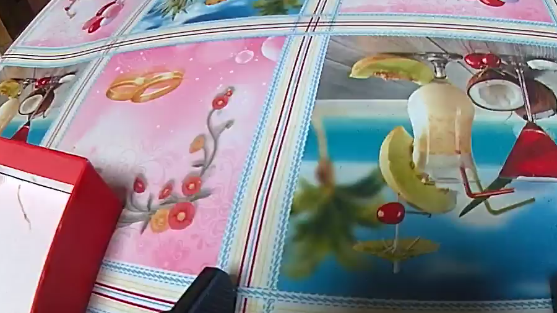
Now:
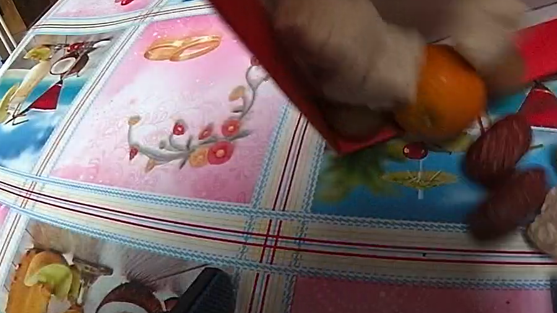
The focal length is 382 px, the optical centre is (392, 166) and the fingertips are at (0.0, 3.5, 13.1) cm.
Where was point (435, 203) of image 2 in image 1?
[412, 277]
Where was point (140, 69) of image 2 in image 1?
[101, 111]
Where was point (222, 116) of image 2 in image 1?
[182, 171]
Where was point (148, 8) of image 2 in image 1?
[113, 37]
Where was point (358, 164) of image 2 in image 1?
[327, 232]
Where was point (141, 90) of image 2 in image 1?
[102, 136]
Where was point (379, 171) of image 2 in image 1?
[350, 239]
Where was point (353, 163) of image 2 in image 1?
[321, 230]
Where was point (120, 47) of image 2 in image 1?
[84, 83]
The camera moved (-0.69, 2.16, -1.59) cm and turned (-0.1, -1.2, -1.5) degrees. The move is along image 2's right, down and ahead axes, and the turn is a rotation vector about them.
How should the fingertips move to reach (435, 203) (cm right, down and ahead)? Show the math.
In image 1: (412, 277)
Lens distortion: small
Corrected for the turn = (412, 277) rotated by (0.1, 1.2, 1.5) degrees = (417, 277)
Parallax in y = 277 - 203 = 74 px
Pixels from centre = 277 - 166 = 111 px
Depth = (focal length * move down - pixels from centre * move ahead) / parallax = (382 * 2.16 - 111 * (-1.59)) / 74 = (825.12 - (-176.49)) / 74 = 1001.61 / 74 = 13.5 cm
Right of the camera = (x - centre x) * depth / focal length = (435 - 392) * 13.5 / 382 = 1.5 cm
Down from the camera = (y - centre y) * depth / focal length = (203 - 166) * 13.5 / 382 = 1.3 cm
Offset = (right, down, depth) - fingertips = (1.5, 1.3, 13.5) - (0.0, 3.5, 13.1) = (1.5, -2.2, 0.4) cm
If I closed now, would that point be between the fingertips? no
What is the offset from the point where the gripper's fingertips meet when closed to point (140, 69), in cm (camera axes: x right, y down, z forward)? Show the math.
In image 1: (101, 111)
Lens distortion: too large to triangulate
Estimated depth ~ 17.8 cm
Right of the camera ~ -14.4 cm
Down from the camera ~ -5.5 cm
Offset = (right, down, depth) - fingertips = (-14.4, -5.5, 17.8) - (0.0, 3.5, 13.1) = (-14.4, -9.0, 4.7) cm
If I closed now, would that point be between the fingertips? no
